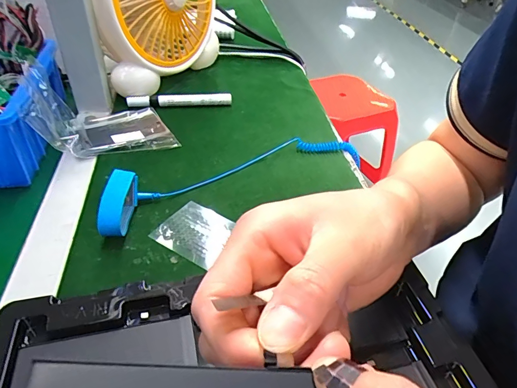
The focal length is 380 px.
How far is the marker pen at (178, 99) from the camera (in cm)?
53.5
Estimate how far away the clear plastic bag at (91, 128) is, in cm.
44.2
